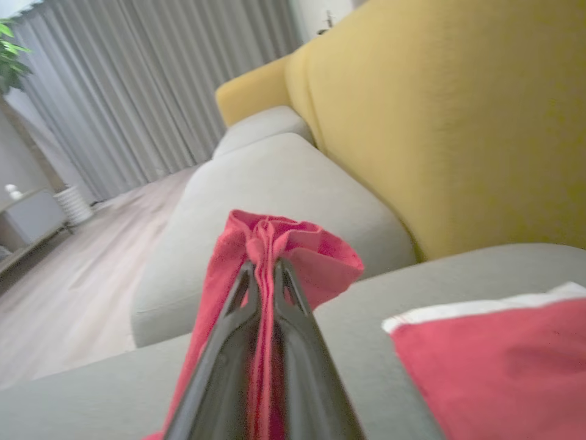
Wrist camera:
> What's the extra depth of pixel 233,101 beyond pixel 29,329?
Approximately 1.27 m.
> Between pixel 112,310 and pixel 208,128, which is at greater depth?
pixel 208,128
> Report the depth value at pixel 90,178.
About 3.49 m.
